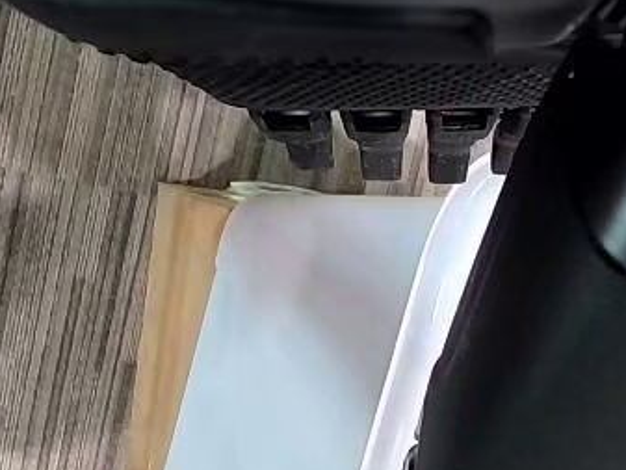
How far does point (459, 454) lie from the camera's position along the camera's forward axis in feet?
0.208

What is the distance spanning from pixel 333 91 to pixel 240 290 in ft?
1.379

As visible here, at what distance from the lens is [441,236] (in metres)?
0.261

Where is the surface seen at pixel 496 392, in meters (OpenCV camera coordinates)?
(0.019, 0.017, 0.058)

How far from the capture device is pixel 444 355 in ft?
0.224

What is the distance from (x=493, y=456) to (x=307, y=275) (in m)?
0.339

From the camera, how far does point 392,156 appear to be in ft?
0.520

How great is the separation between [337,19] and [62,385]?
668mm

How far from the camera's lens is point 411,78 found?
0.083 m

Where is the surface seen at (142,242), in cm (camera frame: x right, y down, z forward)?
(-17.4, 0.8, 64.2)

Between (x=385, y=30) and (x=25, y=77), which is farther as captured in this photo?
(x=25, y=77)

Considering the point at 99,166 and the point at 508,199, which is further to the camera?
the point at 99,166

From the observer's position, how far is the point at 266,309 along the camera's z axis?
45.1 cm

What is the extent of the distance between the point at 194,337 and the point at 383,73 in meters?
0.532

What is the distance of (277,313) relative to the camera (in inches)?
16.96

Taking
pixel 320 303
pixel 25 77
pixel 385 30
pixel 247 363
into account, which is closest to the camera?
pixel 385 30

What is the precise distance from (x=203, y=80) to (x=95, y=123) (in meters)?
0.545

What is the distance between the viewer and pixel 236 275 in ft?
1.676

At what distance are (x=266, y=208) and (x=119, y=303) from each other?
0.827 feet

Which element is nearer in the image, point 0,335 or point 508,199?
point 508,199

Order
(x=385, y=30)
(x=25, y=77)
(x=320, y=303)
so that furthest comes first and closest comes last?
(x=25, y=77) > (x=320, y=303) > (x=385, y=30)

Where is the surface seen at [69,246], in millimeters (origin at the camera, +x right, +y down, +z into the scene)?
(-233, 11, 615)

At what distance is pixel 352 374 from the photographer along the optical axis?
13.16 inches
